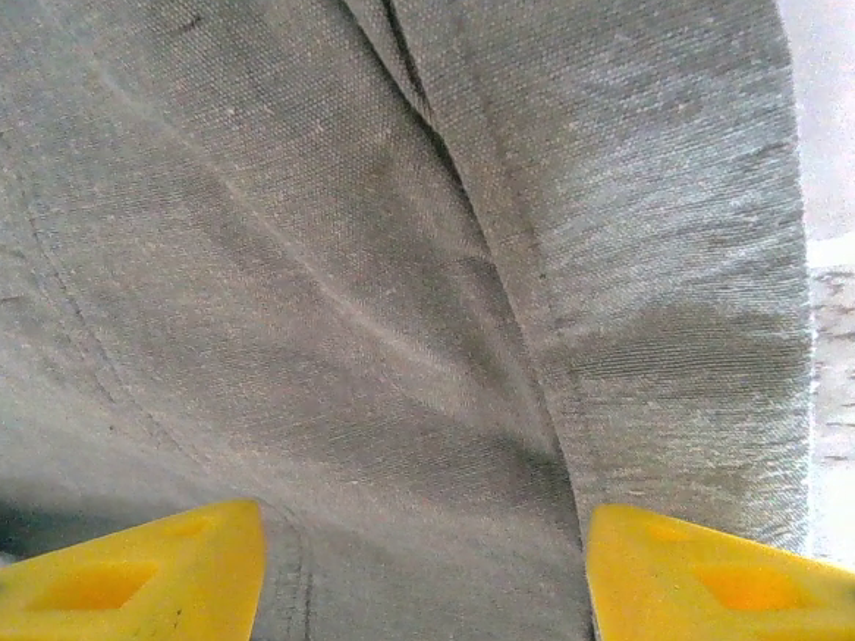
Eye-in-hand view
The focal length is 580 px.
Q: How far is the fingertip position from the grey cloth at x=404, y=248? (Unit: cm) Just the number.
A: 4.7
